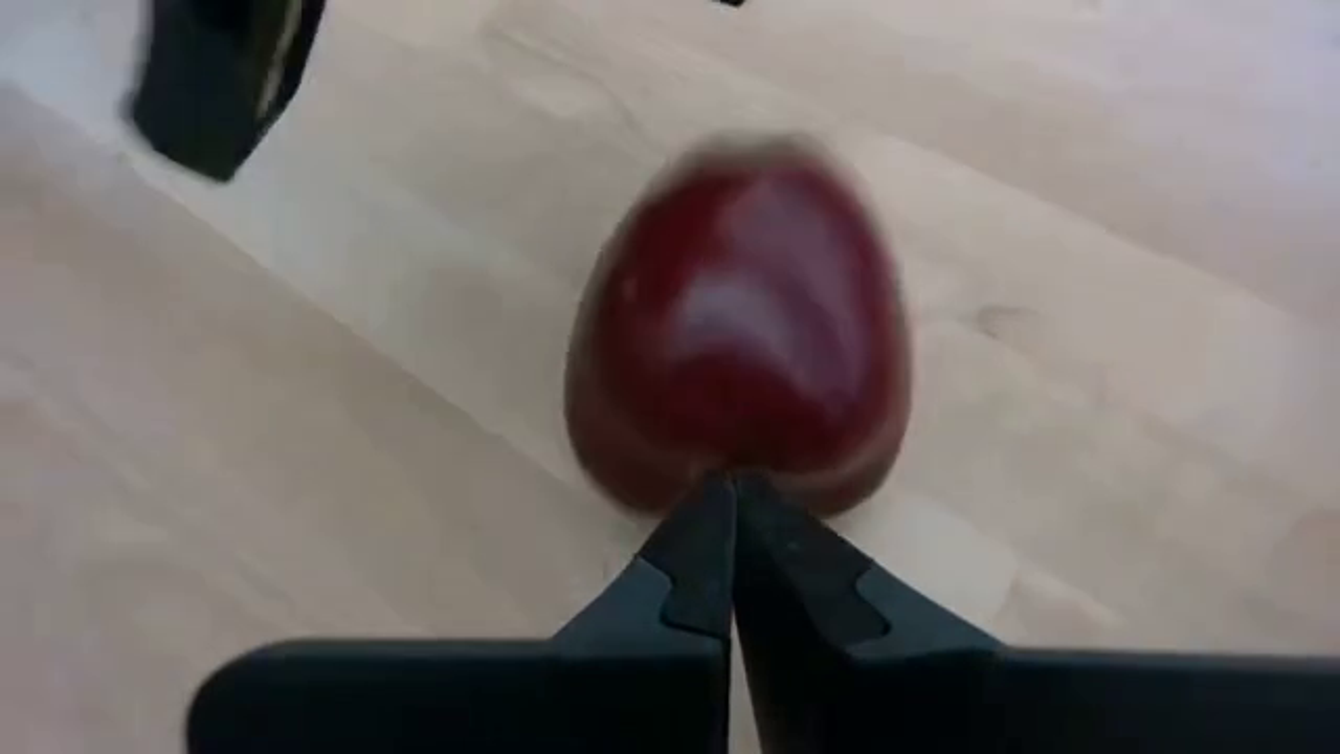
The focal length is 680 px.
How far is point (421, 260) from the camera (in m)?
0.21
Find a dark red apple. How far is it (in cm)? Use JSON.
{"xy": [738, 357], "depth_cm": 13.8}
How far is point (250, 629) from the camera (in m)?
0.17
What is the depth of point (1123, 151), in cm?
19.7
